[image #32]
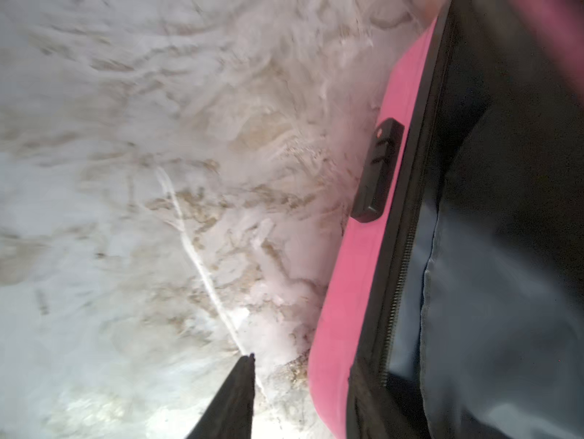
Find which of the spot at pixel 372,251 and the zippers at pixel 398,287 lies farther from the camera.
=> spot at pixel 372,251
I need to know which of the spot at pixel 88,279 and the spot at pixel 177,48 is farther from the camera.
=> spot at pixel 177,48
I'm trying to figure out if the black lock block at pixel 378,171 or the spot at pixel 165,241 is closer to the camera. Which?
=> black lock block at pixel 378,171
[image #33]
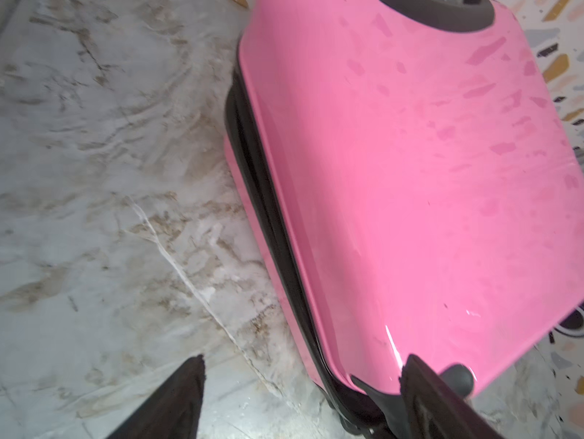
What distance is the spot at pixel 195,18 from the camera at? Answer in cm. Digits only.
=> 39.6
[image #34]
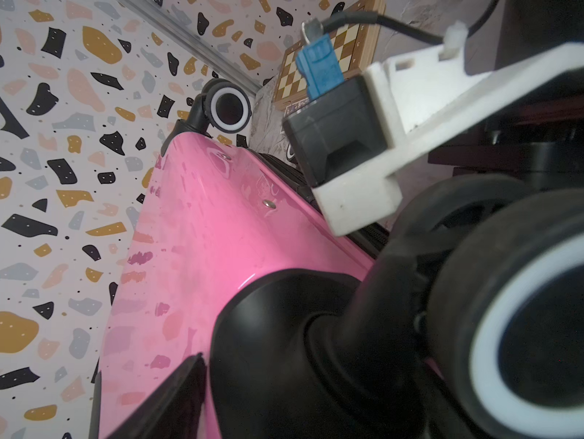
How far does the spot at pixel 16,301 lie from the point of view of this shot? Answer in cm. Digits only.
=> 39.2
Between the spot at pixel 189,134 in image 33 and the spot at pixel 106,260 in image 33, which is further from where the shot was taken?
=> spot at pixel 189,134 in image 33
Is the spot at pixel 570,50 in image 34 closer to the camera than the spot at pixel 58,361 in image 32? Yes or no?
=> Yes
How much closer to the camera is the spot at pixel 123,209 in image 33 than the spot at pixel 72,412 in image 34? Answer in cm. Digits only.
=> 10.1
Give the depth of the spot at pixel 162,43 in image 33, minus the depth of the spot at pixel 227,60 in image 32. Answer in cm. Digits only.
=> 13.0
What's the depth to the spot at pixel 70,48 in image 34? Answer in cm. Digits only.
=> 49.0
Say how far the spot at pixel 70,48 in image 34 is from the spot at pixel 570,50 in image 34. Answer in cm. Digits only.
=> 69.6
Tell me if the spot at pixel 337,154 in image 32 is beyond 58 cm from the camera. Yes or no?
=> No
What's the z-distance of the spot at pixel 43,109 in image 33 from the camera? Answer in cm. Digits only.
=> 29.8
